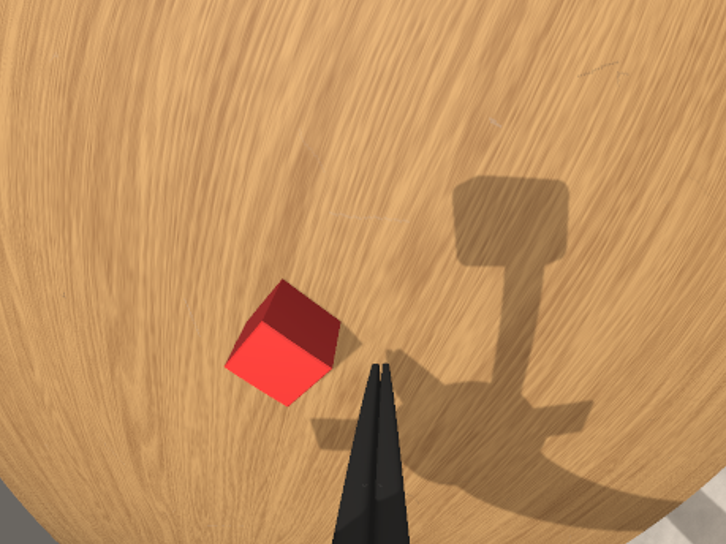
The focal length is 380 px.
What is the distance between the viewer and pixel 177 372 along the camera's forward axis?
0.543ft

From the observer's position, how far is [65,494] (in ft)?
0.972

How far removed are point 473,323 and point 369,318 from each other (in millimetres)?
40

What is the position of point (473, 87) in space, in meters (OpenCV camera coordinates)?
(0.032, -0.055, 0.101)

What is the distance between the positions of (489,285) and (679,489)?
329 mm

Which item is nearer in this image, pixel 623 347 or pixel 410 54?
pixel 410 54

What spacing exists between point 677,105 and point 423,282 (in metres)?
0.117

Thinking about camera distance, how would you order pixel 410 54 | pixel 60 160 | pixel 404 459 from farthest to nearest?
pixel 404 459 → pixel 60 160 → pixel 410 54

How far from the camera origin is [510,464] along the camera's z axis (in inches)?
7.36

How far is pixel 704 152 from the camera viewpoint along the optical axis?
9.8cm

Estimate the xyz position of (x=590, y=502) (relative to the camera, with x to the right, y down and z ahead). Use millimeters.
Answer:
(171, 180, 218)

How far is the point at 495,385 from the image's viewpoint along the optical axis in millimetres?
156

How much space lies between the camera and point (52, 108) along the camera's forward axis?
10.7cm

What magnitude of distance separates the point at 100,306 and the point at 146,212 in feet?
0.202

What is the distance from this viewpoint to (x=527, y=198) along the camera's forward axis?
116mm

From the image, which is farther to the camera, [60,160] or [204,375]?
[204,375]

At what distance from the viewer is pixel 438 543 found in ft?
0.811
